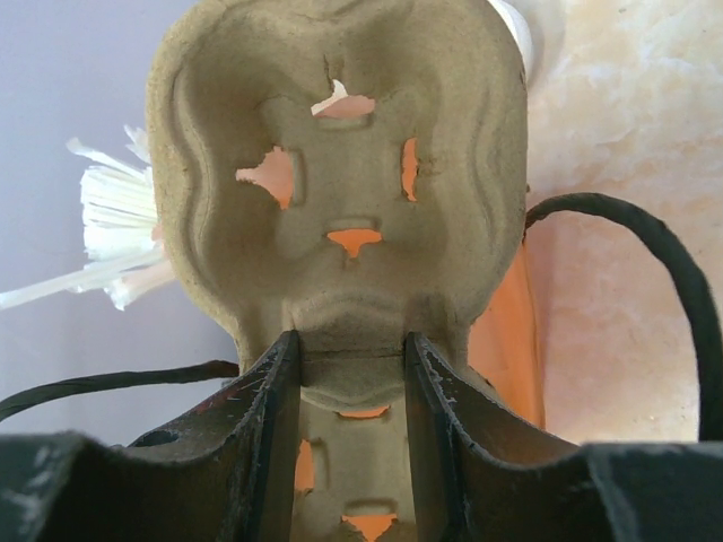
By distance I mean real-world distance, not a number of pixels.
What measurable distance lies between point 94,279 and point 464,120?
38.7 cm

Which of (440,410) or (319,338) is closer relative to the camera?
(440,410)

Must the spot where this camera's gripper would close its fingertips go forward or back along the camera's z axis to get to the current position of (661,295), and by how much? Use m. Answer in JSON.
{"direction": "forward", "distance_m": 0.182}

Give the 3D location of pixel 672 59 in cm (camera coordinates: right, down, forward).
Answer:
(20.8, -14.1, 32.0)

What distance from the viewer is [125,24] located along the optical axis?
590mm

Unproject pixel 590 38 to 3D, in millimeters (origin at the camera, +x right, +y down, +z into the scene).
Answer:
(169, -171, 356)

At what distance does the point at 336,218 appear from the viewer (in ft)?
0.560

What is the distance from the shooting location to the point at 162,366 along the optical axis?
66.5 cm

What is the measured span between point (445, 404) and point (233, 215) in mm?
91

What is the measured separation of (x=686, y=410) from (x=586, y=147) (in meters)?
0.197

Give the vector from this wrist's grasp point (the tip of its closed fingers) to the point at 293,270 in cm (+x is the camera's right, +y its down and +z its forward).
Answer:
(-2.1, -2.2, 1.2)

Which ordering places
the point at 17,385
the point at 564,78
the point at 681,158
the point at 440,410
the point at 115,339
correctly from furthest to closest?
1. the point at 115,339
2. the point at 17,385
3. the point at 564,78
4. the point at 681,158
5. the point at 440,410

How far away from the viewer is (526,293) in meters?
0.384

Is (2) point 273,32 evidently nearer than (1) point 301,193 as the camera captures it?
Yes

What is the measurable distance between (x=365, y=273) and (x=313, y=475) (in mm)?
77

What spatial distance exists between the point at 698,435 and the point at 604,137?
21.5cm

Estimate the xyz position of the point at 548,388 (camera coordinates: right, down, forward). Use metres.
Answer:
(0.151, 0.095, 0.389)

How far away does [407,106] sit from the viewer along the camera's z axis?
6.39 inches

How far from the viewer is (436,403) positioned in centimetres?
9.1

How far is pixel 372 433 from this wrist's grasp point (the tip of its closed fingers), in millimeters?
44

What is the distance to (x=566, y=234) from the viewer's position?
0.375 metres

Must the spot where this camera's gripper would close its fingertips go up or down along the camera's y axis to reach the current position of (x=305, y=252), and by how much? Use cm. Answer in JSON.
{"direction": "up", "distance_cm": 2.8}

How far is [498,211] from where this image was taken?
0.136 meters

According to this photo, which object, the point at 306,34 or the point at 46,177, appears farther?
the point at 46,177

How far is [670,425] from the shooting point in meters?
0.329

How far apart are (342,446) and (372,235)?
2.96 inches

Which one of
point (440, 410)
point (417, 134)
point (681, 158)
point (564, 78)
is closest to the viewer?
point (440, 410)
